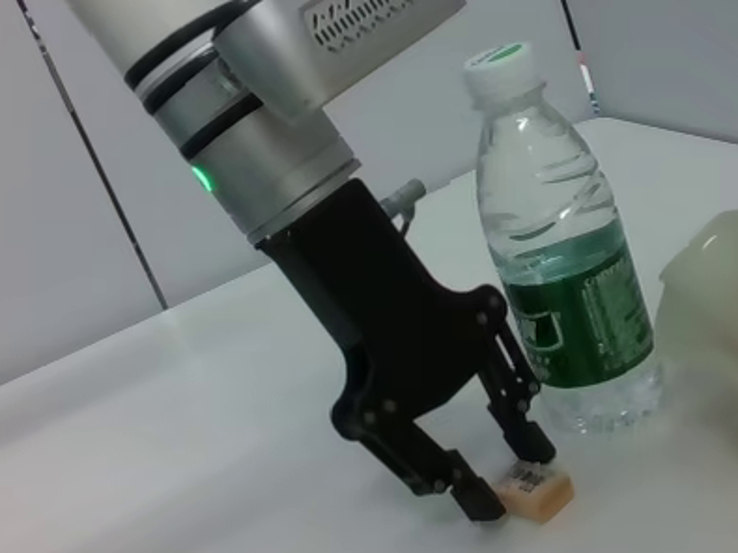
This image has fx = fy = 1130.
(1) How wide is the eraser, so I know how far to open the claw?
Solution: About 2.8 centimeters, judging by the image.
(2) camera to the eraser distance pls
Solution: It's about 47.0 centimeters away.
